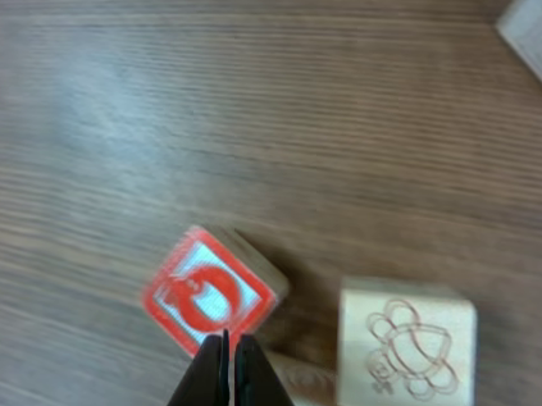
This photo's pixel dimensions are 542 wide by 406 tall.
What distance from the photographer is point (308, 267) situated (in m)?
0.139

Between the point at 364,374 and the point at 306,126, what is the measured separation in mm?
78

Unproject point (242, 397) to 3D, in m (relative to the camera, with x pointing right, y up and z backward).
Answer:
(-0.005, -0.031, -0.066)

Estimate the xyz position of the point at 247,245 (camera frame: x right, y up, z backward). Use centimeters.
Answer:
(-0.8, -1.4, -13.9)

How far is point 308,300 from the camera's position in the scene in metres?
0.138

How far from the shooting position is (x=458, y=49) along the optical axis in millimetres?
134

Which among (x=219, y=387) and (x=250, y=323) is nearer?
(x=219, y=387)

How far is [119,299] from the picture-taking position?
0.151 metres

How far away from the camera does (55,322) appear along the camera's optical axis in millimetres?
155

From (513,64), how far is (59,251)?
0.169m

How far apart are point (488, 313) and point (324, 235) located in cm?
5.2

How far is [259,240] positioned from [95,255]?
0.065 m

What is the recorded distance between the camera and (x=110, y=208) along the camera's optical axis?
15.3 cm

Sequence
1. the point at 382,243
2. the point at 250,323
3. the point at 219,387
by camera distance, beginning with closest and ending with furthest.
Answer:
1. the point at 219,387
2. the point at 250,323
3. the point at 382,243

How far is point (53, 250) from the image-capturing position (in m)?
0.157

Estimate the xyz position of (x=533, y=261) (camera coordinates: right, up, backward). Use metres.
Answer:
(0.075, -0.017, -0.127)

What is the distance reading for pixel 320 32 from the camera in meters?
0.142

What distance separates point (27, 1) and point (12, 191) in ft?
0.266

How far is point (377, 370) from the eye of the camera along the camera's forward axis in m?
0.104

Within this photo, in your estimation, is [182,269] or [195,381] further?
[182,269]

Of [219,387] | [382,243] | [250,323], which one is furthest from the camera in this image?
[382,243]

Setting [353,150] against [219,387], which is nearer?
[219,387]
